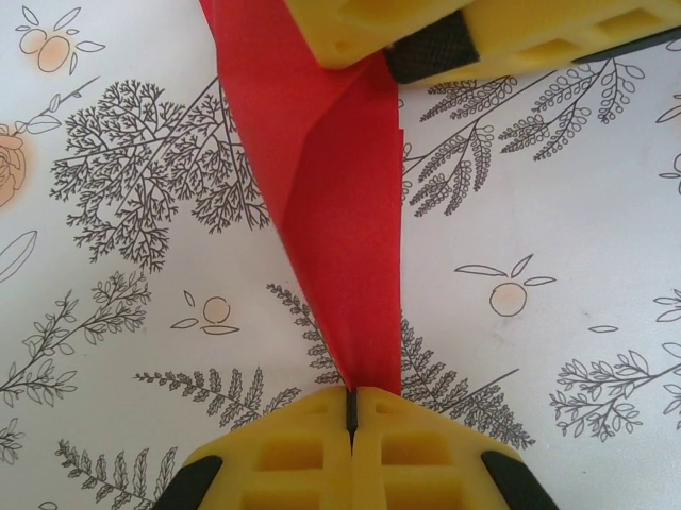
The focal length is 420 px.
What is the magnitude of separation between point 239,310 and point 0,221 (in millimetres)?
84

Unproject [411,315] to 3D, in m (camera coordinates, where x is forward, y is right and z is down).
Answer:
(0.101, 0.016, 0.014)

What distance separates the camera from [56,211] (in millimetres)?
123

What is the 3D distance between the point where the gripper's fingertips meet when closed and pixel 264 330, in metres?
0.030

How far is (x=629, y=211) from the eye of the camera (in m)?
0.096

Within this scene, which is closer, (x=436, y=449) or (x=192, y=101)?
(x=436, y=449)

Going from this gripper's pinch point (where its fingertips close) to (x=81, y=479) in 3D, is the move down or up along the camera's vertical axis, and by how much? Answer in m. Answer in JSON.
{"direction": "down", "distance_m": 0.025}

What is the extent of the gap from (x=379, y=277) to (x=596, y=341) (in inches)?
2.02

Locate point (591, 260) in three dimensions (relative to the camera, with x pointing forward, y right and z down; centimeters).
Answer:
(9.6, 5.8, 0.1)

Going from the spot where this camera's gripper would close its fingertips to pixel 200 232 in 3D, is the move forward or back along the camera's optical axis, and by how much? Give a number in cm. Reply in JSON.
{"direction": "forward", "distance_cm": 2.0}

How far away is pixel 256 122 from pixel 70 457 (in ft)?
0.335

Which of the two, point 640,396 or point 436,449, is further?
point 640,396

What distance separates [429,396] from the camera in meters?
0.097

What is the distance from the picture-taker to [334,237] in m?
0.104

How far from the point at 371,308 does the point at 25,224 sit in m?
0.108

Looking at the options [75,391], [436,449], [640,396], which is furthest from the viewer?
[75,391]

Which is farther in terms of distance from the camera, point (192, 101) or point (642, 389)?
point (192, 101)

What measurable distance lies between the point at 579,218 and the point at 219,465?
9.2cm

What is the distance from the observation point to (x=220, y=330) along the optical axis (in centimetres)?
10.8

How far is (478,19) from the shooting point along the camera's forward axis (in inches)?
2.88

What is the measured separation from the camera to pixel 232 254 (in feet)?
0.365

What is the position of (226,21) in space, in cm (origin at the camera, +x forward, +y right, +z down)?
(11.5, -3.3, -6.6)

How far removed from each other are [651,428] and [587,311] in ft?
0.090

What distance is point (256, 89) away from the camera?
0.360ft

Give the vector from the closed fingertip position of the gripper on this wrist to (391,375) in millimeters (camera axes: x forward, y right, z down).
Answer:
(5, 9, -6)

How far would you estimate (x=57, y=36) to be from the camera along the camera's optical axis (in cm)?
13.3

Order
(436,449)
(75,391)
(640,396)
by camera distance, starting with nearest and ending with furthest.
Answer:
(436,449)
(640,396)
(75,391)
